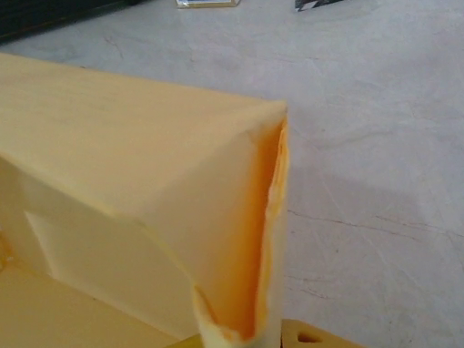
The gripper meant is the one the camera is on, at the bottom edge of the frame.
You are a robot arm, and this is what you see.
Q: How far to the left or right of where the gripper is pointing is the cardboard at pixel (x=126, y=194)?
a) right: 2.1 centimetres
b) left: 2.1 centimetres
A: b) left: 2.1 centimetres
